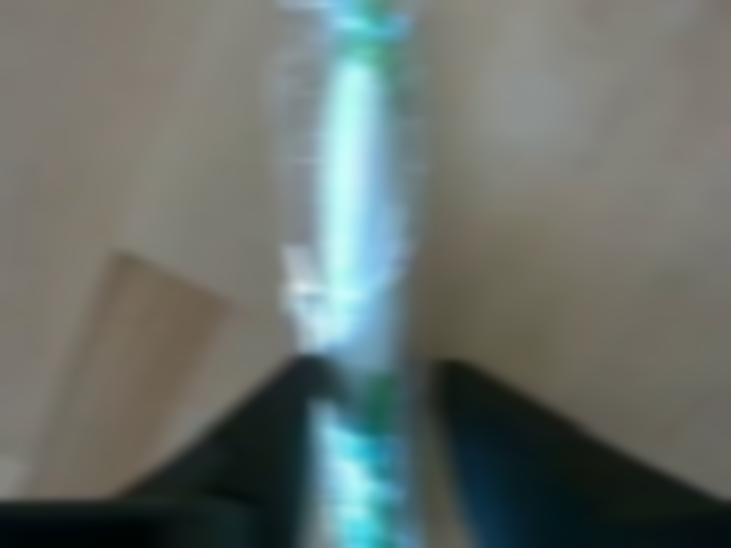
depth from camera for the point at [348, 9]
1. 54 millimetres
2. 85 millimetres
2. 85 millimetres
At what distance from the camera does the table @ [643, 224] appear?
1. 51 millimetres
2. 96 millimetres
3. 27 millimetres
2. 96 millimetres
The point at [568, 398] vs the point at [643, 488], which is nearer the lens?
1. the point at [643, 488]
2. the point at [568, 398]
1. the point at [643, 488]
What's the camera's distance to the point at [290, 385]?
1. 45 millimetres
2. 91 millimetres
2. 91 millimetres
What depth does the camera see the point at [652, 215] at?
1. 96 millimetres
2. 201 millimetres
1. 96 millimetres
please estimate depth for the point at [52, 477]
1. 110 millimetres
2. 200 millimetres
1. 110 millimetres
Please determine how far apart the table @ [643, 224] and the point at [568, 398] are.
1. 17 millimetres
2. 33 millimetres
2. 33 millimetres
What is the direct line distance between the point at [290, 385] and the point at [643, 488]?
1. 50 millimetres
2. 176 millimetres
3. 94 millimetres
1. 50 millimetres
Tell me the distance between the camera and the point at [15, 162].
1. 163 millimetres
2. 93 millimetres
2. 93 millimetres
